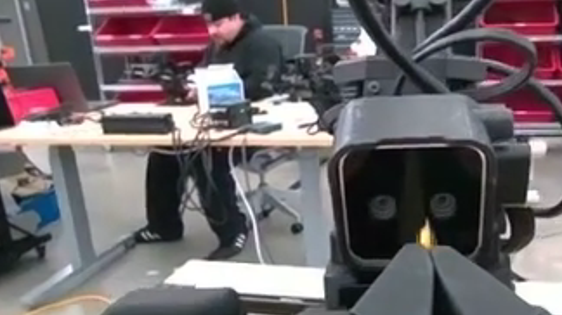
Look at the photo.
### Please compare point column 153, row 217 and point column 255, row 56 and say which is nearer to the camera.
point column 255, row 56

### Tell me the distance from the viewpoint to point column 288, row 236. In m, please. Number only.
2.93

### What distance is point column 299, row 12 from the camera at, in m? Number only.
4.37

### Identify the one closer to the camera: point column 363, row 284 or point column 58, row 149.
point column 363, row 284

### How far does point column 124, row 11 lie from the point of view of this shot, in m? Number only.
4.66

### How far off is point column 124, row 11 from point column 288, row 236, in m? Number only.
2.62

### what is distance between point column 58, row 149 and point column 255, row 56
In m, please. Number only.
0.98

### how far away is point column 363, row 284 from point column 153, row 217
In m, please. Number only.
3.06

